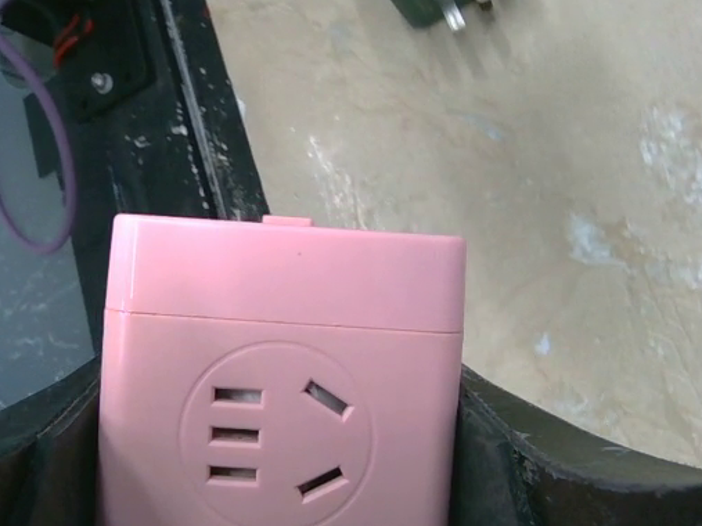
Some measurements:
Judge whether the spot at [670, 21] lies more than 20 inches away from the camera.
Nope.
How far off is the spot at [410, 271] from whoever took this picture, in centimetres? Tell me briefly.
The distance from the camera to the spot at [410, 271] is 9.7 centimetres.
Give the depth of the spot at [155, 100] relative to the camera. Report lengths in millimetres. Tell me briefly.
The spot at [155, 100] has a depth from the camera of 369 millimetres.
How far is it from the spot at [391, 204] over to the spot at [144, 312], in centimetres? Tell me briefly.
As the crow flies, the spot at [391, 204] to the spot at [144, 312] is 22.0 centimetres.
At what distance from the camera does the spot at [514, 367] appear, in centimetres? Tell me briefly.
Seen from the camera, the spot at [514, 367] lies at a depth of 27.6 centimetres.
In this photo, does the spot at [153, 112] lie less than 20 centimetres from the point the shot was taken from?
Nope.
